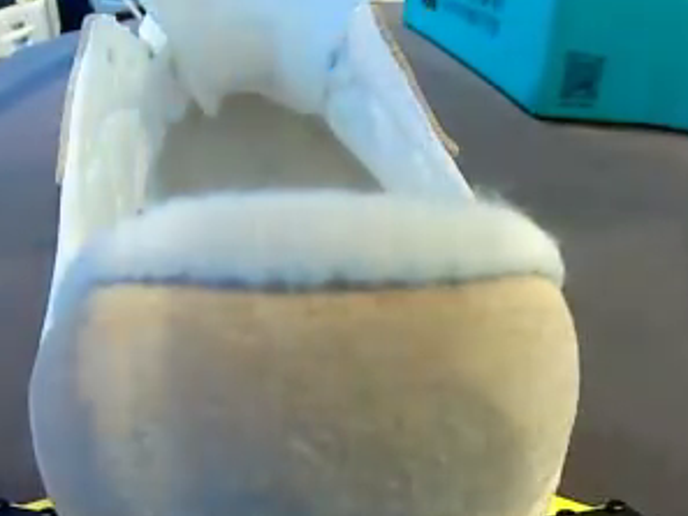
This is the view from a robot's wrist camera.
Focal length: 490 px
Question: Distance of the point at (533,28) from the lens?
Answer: 340 mm

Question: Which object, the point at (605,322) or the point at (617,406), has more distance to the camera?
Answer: The point at (605,322)

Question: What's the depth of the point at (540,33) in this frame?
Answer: 334 mm

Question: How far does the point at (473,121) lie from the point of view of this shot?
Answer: 351 mm

